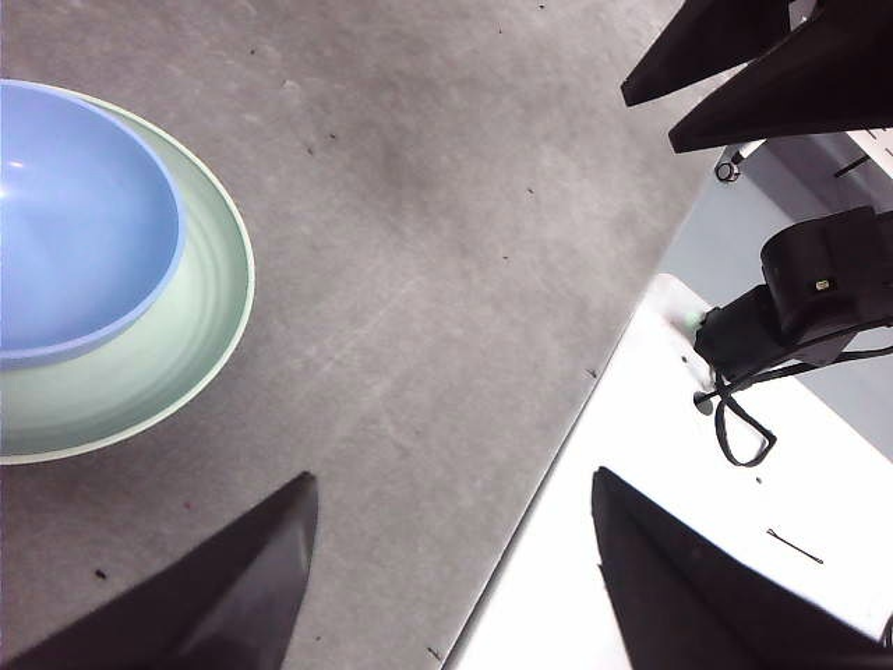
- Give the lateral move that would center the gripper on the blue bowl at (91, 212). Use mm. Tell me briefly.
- Roughly 176 mm left for the blue bowl.
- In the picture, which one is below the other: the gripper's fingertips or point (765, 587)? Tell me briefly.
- In the picture, point (765, 587) is below the gripper's fingertips.
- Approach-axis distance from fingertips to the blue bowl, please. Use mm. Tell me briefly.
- About 201 mm along the axis.
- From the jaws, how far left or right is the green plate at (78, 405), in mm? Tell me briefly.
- That's 166 mm left.
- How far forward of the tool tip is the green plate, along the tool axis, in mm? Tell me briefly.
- Roughly 144 mm ahead of the tips.
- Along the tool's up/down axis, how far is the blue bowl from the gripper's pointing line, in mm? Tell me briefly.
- Jog 19 mm up.
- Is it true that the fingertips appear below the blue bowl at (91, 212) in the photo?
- Yes.
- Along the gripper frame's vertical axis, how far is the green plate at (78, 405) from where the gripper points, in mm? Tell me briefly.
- It's 55 mm down in the gripper's frame.
